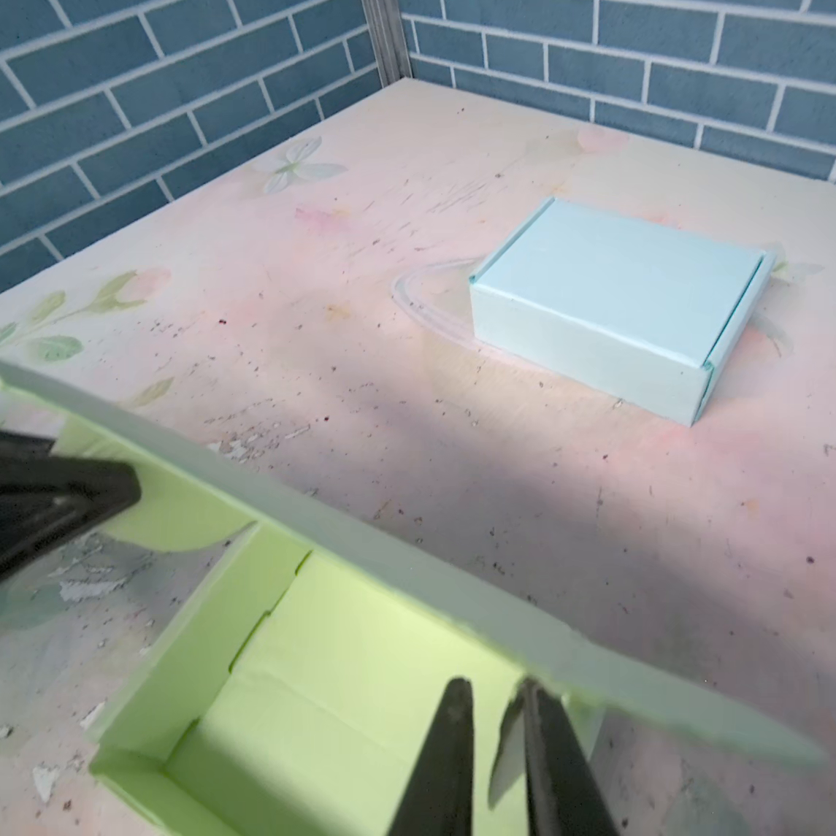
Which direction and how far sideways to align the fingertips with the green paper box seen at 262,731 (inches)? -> left 3.7in
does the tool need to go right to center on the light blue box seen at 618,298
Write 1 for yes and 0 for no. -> 1
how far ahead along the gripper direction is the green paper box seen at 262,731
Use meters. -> 0.069m
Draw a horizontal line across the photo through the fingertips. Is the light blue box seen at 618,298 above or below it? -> above
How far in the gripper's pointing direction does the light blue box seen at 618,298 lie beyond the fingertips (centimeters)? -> 21.8cm
